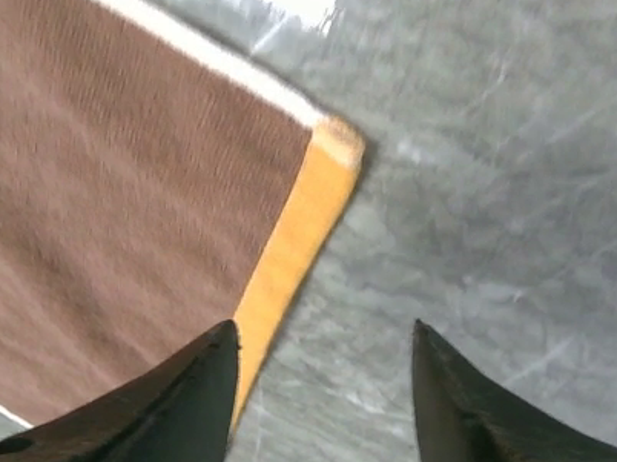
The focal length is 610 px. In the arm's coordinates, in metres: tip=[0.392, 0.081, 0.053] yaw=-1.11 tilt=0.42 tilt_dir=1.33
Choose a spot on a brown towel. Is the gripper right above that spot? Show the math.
Brown towel: at (71, 195)
Where the gripper would land: (370, 251)
Error right in the image ≈ -0.109 m
Error up in the image ≈ 0.001 m
Image right, in the arm's axes = (cos(yaw), sin(yaw)) = (cos(-1.11), sin(-1.11)) = (0.445, -0.896)
Image up, in the arm's axes = (-sin(yaw), cos(yaw)) = (0.896, 0.445)
Move = error right · image right + error up · image up = -0.109 · (0.445, -0.896) + 0.001 · (0.896, 0.445) = (-0.048, 0.098) m
Target = tip + move = (0.392, 0.081) + (-0.048, 0.098) = (0.344, 0.179) m
Length of the move = √((-0.048)² + 0.098²) = 0.109 m
Lined up (within 0.02 m)? 0.109 ≥ 0.02, so no
